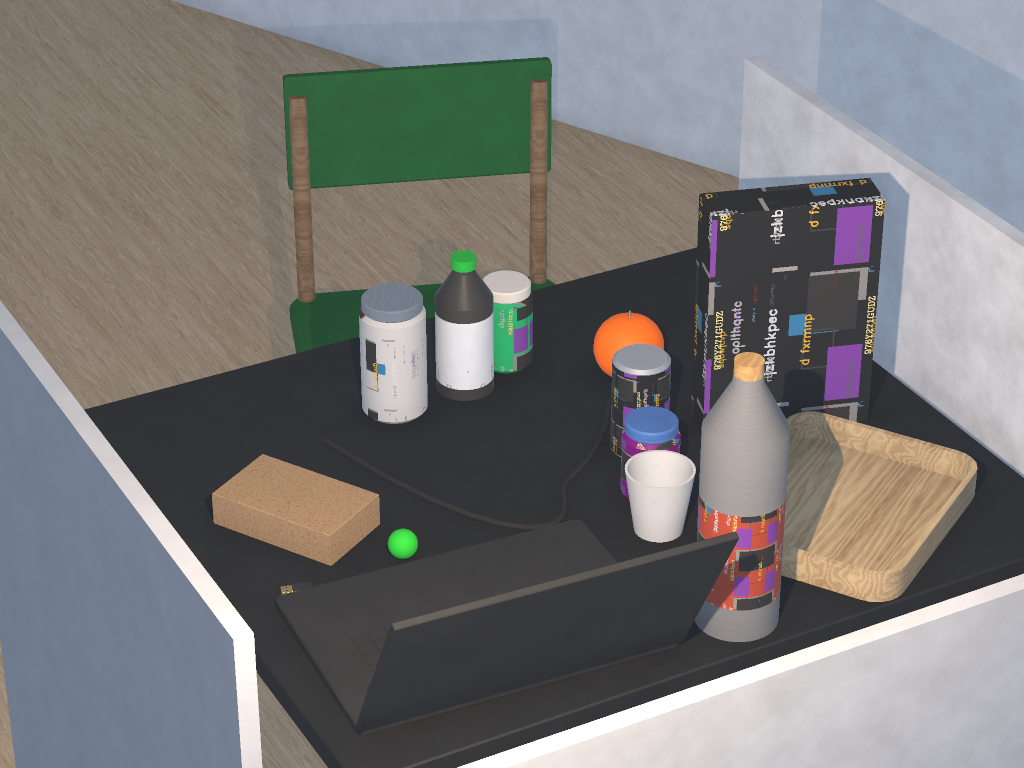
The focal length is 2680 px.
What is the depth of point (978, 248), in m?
3.03
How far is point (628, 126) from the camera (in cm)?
584.5
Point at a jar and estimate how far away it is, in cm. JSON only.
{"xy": [393, 353], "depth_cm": 305.4}
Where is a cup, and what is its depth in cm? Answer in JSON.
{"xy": [659, 493], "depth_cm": 285.7}
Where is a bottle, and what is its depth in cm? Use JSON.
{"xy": [464, 332], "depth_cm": 310.5}
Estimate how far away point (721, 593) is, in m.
2.72
